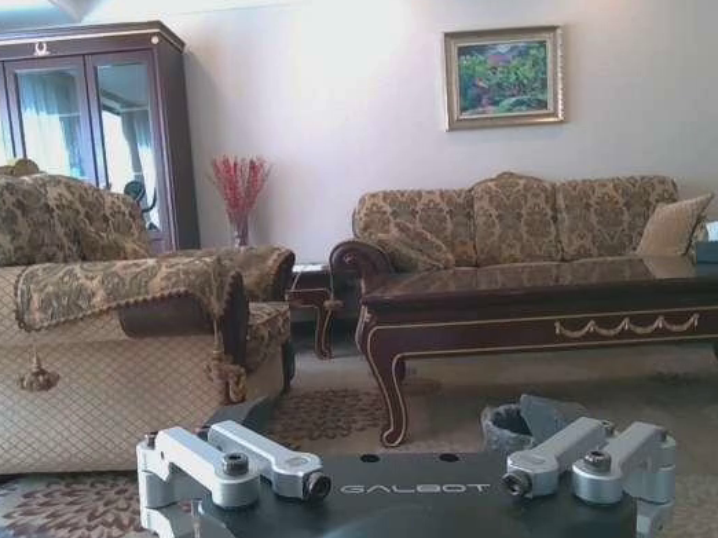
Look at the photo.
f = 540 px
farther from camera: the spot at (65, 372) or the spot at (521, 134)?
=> spot at (521, 134)
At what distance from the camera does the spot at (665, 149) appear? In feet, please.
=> 12.1
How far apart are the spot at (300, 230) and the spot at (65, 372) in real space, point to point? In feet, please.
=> 7.8
